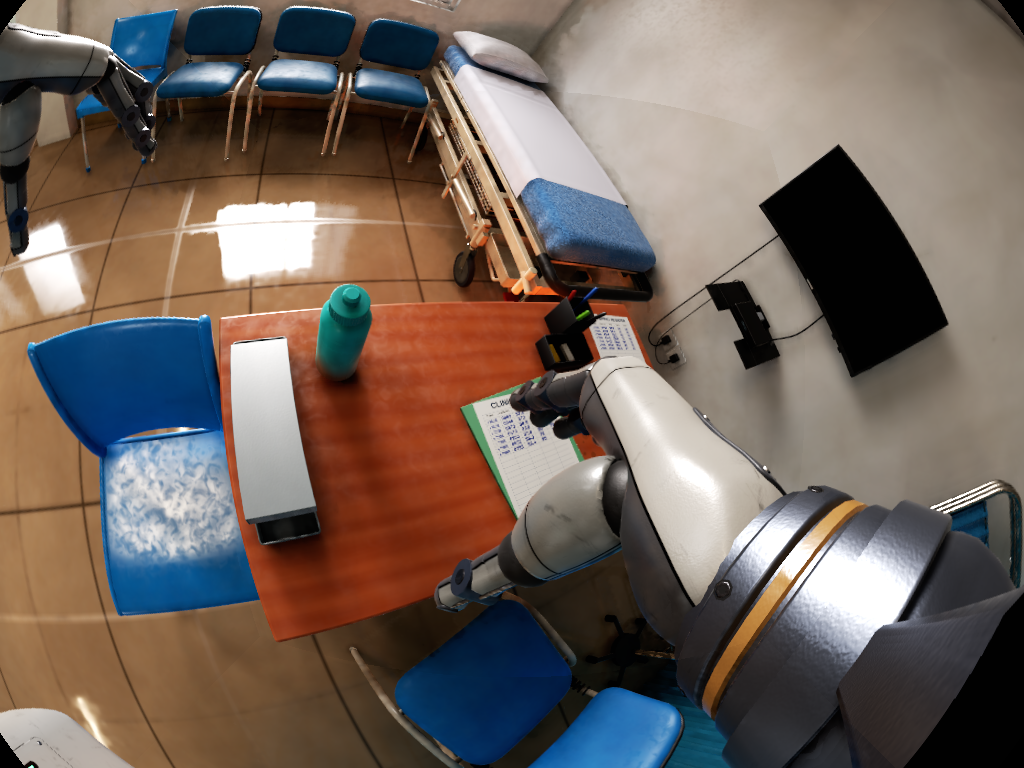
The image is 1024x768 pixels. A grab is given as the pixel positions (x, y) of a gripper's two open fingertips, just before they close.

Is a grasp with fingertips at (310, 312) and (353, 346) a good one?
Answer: No

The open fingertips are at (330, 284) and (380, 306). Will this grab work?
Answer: Yes

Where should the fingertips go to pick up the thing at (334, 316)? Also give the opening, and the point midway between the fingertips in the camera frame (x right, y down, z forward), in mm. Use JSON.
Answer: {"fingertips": [[330, 287], [373, 321]], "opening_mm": 87, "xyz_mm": [-239, -119, 514]}

